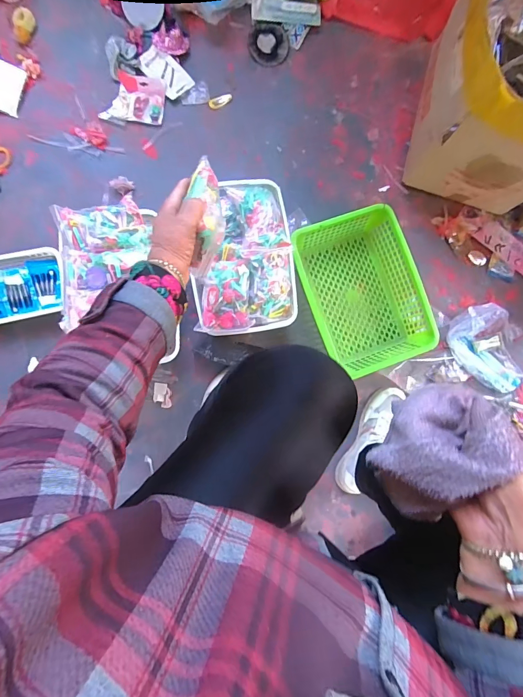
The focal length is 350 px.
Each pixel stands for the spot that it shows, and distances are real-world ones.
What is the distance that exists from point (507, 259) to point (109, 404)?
3.131 feet

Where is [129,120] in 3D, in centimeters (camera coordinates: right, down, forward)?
(-29.1, -50.4, 76.9)

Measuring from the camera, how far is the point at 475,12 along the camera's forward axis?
1.932ft

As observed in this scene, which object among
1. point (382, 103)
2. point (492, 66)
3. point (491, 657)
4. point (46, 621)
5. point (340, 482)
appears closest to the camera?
point (46, 621)

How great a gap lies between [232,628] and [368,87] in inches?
41.52

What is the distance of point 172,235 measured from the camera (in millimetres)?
410

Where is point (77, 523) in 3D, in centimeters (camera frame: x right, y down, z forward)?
(-8.4, 8.0, 15.8)

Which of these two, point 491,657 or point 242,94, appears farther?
point 242,94

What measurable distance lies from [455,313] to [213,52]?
2.708 feet

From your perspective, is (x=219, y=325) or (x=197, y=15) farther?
(x=197, y=15)

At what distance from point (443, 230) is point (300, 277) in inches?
15.66

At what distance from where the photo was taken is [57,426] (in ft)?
0.85

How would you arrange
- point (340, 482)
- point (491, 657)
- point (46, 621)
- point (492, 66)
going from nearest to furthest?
point (46, 621) < point (491, 657) < point (492, 66) < point (340, 482)

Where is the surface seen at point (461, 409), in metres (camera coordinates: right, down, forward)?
(0.180, 0.055, 0.313)

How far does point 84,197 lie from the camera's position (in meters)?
0.74

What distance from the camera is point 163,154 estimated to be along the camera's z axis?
2.517 feet

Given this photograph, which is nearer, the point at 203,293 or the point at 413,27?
the point at 203,293

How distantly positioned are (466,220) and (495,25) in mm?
364

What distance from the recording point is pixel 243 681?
0.15 meters

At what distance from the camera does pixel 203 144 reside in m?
0.78

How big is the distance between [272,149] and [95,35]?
1.491 ft

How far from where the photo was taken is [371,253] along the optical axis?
0.81 m

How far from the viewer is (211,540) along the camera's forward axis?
0.23m
